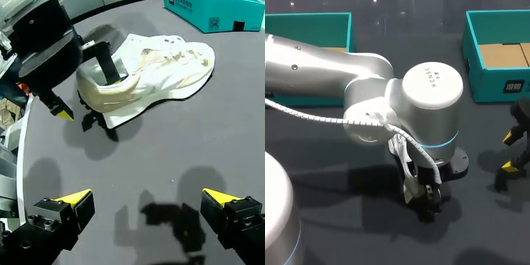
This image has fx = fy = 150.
sensor-to-pixel column 84, row 211 distance: 3 in
sensor-to-white shoe @ column 155, row 73 distance: 9 in
sensor-to-pixel column 169, row 262 distance: 6 in
sensor-to-pixel column 25, row 150 distance: 14 in
sensor-to-pixel column 192, row 196 distance: 8 in
sensor-to-pixel column 209, row 25 distance: 14 in
which nearer pixel column 133, row 123 or pixel column 176, row 242: Pixel column 176, row 242
